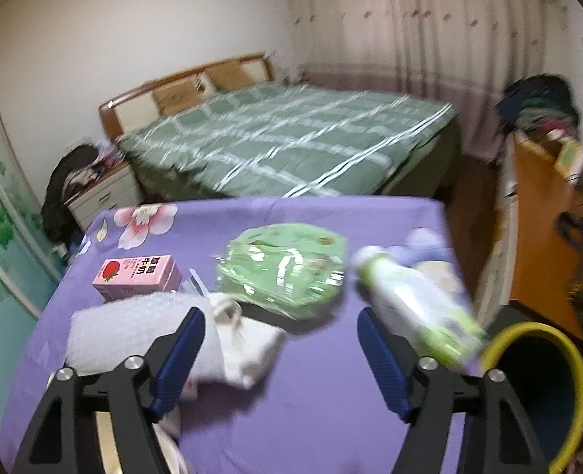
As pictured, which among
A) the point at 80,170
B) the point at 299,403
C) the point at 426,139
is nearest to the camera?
the point at 299,403

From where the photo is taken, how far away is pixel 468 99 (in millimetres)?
1802

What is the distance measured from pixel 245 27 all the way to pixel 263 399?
10.530 feet

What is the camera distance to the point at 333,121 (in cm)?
127.3

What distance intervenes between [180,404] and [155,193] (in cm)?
163.4

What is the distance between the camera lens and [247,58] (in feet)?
7.652

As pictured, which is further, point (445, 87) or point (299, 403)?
point (445, 87)

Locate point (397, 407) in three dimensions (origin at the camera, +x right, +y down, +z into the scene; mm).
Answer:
(34, 53, 64)

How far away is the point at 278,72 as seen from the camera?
273.7 centimetres

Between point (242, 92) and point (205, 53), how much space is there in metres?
0.662

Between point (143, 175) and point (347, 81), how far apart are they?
247.9 cm

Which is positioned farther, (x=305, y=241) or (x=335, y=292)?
(x=305, y=241)

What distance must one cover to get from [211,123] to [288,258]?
1737mm

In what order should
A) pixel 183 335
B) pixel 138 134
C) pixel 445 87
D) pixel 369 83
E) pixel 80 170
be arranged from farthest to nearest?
pixel 369 83 > pixel 445 87 > pixel 138 134 > pixel 80 170 > pixel 183 335

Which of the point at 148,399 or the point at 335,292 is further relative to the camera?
the point at 335,292

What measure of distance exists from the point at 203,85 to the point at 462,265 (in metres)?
2.589

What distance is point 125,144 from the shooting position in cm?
166.9

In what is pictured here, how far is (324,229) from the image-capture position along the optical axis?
32.5cm

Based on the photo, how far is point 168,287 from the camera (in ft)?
0.908

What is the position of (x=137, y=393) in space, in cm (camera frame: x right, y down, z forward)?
(-4.6, 4.7, 5.7)

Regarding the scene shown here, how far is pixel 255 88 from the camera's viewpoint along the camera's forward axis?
2.203 m

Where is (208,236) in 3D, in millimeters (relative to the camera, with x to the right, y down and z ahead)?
(-121, -1, 362)

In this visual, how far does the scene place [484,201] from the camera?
1584mm
